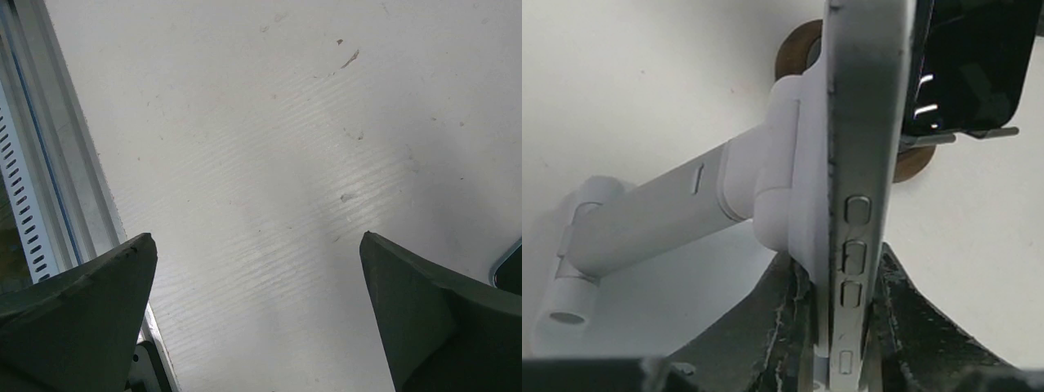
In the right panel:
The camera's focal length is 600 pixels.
nearer the camera? the white stand near (673, 209) or the held phone near (868, 124)
The held phone.

which is deeper point (897, 283) or point (702, 312)
Point (702, 312).

Where along the depth axis is point (974, 60), counting from the camera?
23.3cm.

Tell me the distance from the camera to point (1005, 164).
33.5cm.

How much extra depth does point (646, 38) have over point (574, 380)?
21.9cm.

